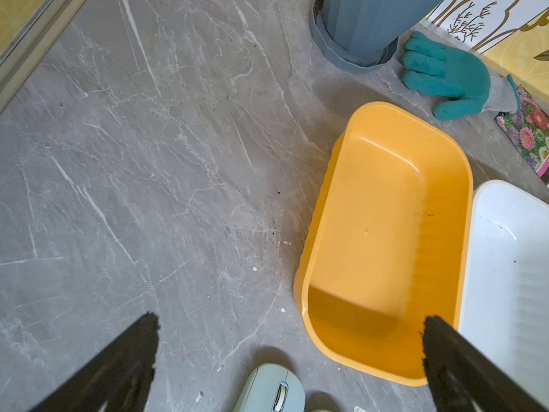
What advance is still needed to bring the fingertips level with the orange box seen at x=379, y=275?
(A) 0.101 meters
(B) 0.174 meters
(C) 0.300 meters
(B) 0.174 meters
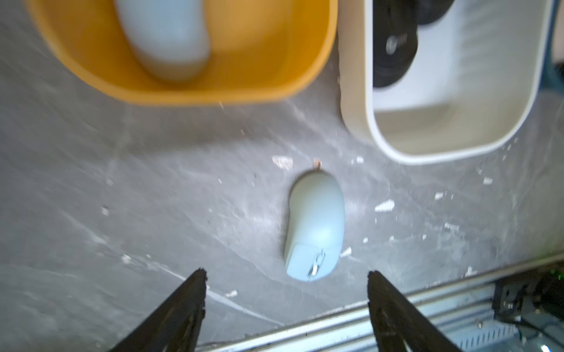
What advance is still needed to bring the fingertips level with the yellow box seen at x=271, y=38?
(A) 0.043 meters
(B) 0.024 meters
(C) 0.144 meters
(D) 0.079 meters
(C) 0.144 meters
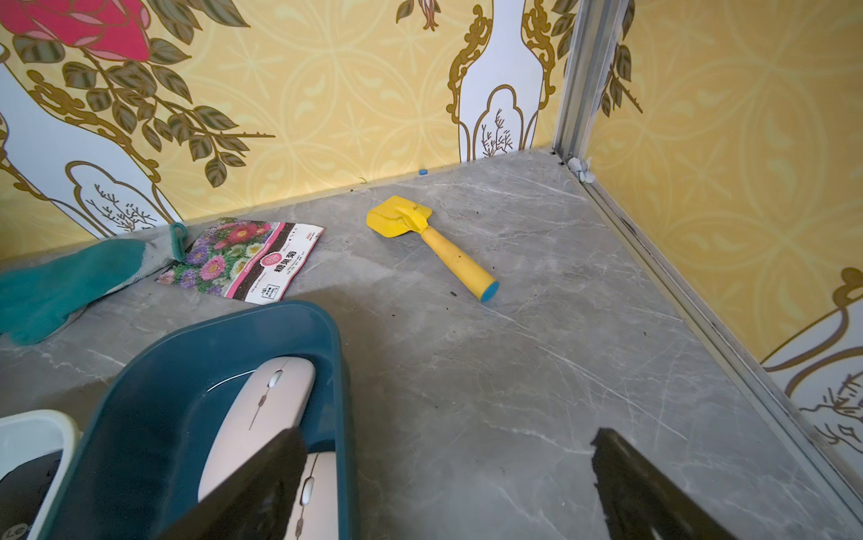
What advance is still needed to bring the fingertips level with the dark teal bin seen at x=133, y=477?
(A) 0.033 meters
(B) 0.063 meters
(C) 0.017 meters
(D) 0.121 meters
(B) 0.063 meters
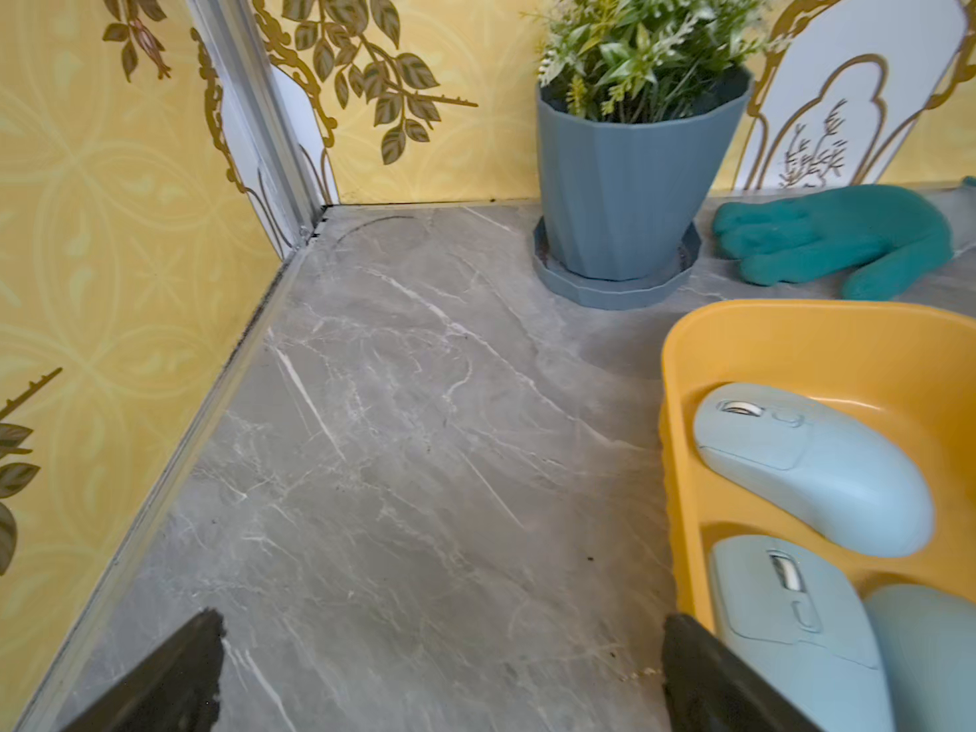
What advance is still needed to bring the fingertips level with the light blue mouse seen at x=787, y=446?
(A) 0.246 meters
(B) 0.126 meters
(B) 0.126 meters
